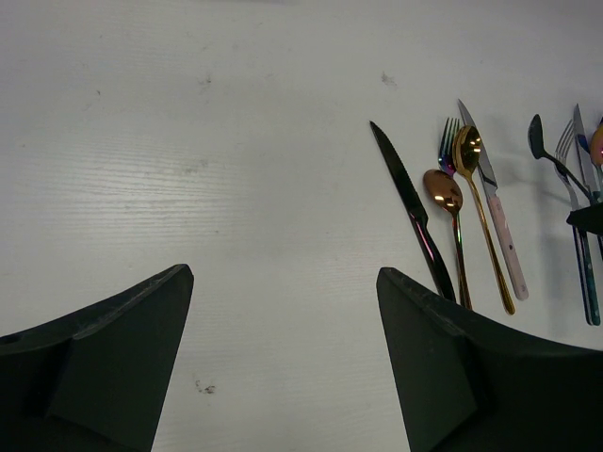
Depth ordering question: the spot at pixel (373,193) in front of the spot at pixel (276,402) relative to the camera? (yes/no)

No

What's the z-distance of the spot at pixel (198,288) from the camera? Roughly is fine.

Roughly 31 cm

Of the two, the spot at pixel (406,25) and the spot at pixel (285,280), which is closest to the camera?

The spot at pixel (285,280)

